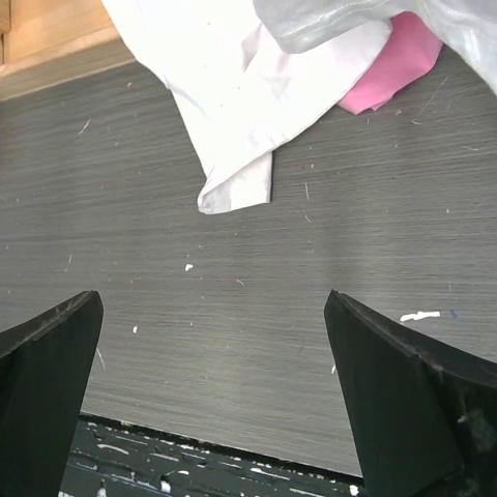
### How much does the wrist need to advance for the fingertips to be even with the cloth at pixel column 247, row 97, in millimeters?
I'd say 274 mm.

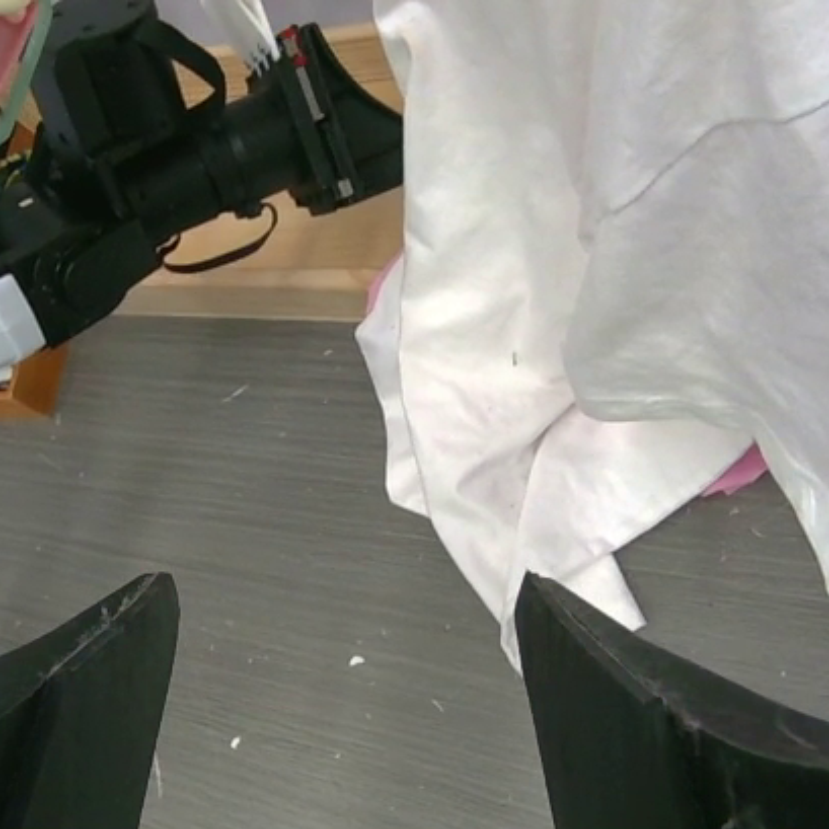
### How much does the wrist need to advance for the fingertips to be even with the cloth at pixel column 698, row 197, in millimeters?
I'd say 118 mm.

